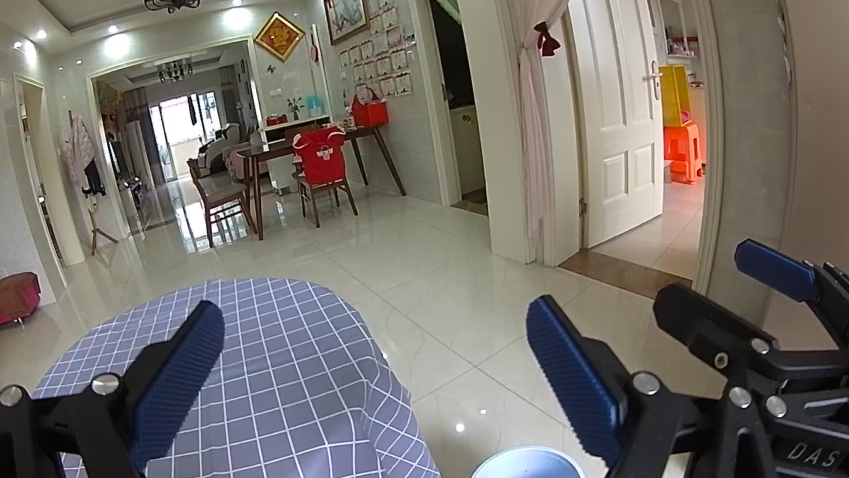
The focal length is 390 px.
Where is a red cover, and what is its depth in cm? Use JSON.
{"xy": [319, 150], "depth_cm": 303.6}
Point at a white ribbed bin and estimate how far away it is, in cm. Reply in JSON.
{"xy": [546, 470], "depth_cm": 61.9}
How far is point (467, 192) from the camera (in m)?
3.205
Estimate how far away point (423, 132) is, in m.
3.110
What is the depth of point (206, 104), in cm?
482.5
